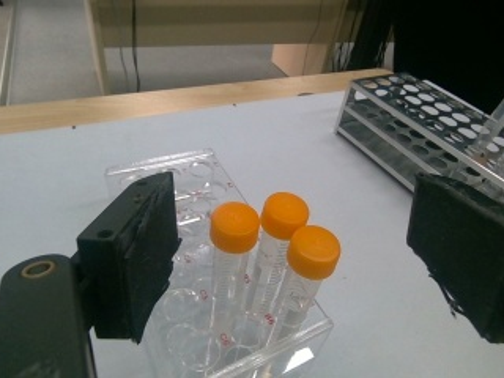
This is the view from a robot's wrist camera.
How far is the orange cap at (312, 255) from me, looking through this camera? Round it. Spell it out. five inches
